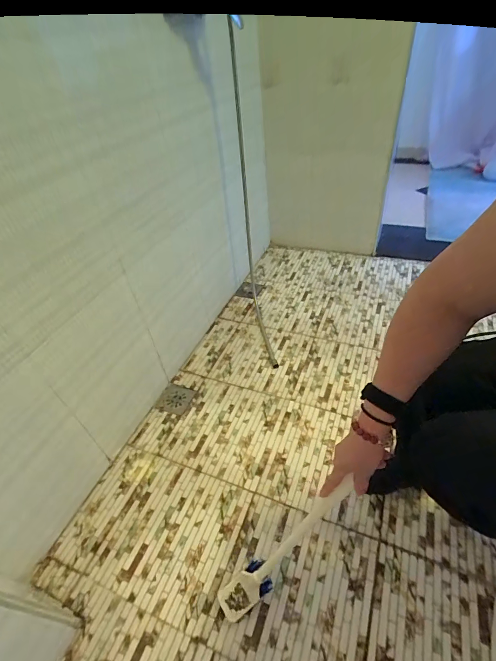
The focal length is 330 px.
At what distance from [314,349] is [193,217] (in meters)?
0.614

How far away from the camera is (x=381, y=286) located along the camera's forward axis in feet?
4.728

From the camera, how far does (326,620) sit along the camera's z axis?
67.0 cm

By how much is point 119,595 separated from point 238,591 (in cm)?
27.2

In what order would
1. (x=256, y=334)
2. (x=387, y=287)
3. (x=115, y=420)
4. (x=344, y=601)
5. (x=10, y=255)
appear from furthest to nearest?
(x=387, y=287)
(x=256, y=334)
(x=115, y=420)
(x=344, y=601)
(x=10, y=255)

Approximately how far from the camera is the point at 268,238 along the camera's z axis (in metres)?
1.706

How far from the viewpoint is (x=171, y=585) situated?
732 mm

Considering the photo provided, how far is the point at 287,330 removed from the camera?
128.3 centimetres

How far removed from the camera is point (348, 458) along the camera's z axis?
48.7 centimetres

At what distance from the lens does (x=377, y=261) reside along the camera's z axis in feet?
5.147

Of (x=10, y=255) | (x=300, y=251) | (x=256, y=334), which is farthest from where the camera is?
(x=300, y=251)

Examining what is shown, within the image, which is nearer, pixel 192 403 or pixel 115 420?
pixel 115 420

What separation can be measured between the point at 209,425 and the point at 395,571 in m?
0.572

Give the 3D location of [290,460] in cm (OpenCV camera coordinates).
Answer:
(11.7, 35.6, 91.4)

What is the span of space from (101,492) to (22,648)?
1.122ft

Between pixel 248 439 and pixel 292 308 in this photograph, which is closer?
pixel 248 439

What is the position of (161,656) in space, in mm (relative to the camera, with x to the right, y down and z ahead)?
(-168, 633, 650)

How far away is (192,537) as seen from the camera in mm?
799

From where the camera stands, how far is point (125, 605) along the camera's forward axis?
0.714m

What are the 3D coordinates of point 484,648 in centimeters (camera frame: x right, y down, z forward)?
(43.9, 59.1, 62.1)

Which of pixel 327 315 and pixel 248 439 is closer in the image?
pixel 248 439

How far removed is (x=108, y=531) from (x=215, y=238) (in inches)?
37.67

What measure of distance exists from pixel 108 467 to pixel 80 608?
313 millimetres
